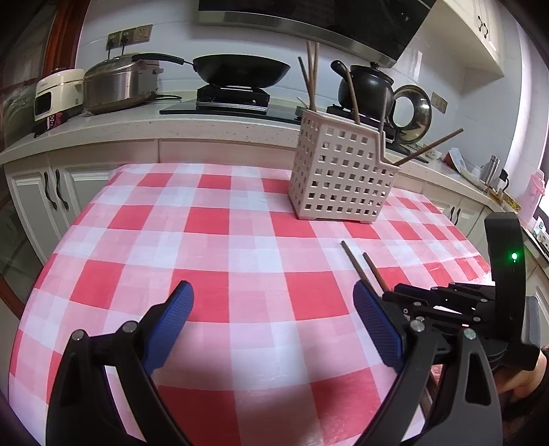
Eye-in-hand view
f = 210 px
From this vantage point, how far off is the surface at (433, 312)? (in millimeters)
The surface at (433, 312) sits about 125 millimeters away.
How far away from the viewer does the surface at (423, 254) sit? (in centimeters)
About 28.7 centimeters.
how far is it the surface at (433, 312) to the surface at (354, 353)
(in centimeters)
Straight line: 7.6 centimeters.
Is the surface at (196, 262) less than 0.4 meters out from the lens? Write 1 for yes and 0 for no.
1
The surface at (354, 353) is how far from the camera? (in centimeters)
The camera is 14.9 centimeters from the surface at (354, 353).
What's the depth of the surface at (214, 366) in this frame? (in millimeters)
Roughly 126 millimeters from the viewpoint.
